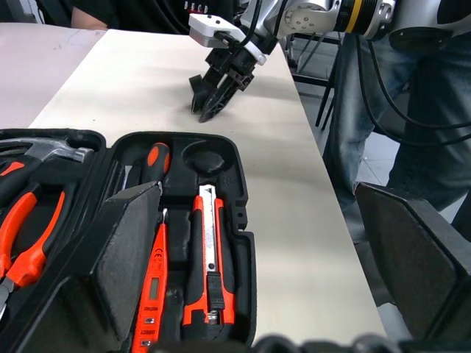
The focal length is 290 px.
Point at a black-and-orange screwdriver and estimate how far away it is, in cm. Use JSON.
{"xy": [210, 303], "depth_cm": 21.9}
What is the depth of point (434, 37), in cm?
30.4
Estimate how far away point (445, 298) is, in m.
0.062
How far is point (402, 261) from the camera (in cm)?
7.5
